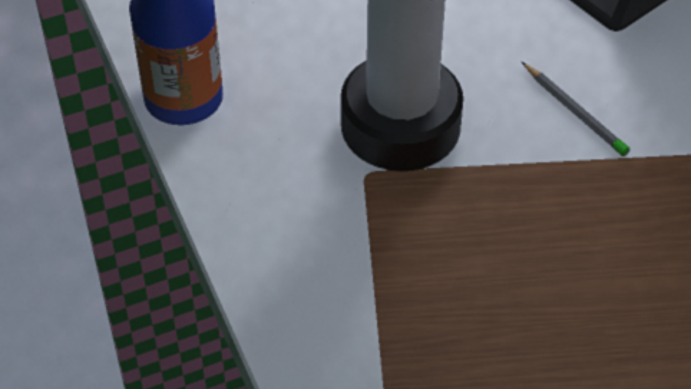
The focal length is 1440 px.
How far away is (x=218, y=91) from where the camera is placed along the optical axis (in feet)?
3.080

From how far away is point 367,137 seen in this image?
2.933 feet

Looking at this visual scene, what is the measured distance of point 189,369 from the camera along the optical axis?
174.4cm

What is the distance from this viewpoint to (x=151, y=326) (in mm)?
1643

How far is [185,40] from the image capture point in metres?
0.880

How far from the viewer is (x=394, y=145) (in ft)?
2.921

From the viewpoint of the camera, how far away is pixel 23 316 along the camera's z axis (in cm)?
191.0

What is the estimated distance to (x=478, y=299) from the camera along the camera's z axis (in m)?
0.854

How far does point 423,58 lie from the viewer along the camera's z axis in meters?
0.856
